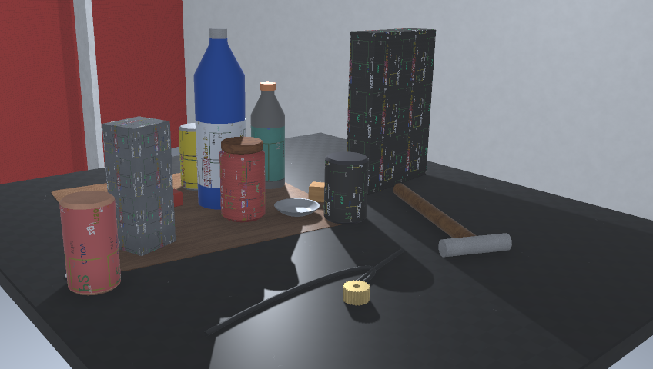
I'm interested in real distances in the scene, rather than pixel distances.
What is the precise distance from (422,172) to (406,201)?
0.706 feet

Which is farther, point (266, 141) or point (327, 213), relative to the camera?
point (266, 141)

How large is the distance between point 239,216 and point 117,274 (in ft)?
0.913

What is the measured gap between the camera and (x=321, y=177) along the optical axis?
136.2cm

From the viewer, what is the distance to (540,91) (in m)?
4.072

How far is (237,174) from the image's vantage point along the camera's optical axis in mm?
1059

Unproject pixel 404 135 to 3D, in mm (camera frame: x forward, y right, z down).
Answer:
(1308, 158, -99)

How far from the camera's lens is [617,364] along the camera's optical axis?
2.392m

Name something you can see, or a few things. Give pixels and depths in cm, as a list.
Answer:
- bottle (270, 134): 124.3 cm
- jar (242, 179): 106.2 cm

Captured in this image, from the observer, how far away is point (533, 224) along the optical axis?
111.7cm

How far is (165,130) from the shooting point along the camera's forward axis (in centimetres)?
94.3

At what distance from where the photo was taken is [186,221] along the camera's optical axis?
1090 millimetres

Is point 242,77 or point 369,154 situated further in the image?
point 369,154

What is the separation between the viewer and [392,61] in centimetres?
122.2

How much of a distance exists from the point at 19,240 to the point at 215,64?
416mm

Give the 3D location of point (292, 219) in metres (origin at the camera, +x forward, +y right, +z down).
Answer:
(1.109, -0.059, 0.060)

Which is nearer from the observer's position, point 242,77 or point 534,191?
point 242,77

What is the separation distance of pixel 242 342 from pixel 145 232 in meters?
0.297
